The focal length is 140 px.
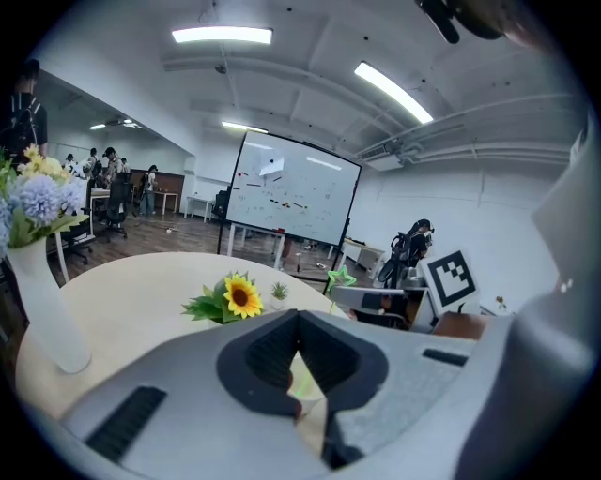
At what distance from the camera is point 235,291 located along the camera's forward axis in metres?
0.252

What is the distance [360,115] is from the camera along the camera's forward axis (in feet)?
6.693

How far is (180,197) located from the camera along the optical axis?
3649 mm

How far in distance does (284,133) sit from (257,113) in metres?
0.930

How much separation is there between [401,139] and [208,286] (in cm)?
375.3

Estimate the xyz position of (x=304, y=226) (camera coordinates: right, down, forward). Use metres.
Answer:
(0.055, -0.129, 1.347)

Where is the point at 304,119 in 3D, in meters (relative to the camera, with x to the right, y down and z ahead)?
(0.145, -3.015, 2.904)

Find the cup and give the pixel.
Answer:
[303,381]

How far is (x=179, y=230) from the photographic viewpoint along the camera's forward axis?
8.605 ft

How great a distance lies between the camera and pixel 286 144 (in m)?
1.149

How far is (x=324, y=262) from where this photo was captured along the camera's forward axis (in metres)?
3.349

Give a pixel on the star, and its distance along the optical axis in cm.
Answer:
(339, 277), 21.9 cm

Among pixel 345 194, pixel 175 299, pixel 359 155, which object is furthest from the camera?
pixel 359 155

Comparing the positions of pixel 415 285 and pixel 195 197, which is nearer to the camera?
pixel 415 285

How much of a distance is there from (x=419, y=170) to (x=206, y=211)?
5.614 metres

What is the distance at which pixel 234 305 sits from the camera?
222mm

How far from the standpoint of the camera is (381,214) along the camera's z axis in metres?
3.255

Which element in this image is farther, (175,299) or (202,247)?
(202,247)

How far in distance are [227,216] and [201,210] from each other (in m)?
3.781
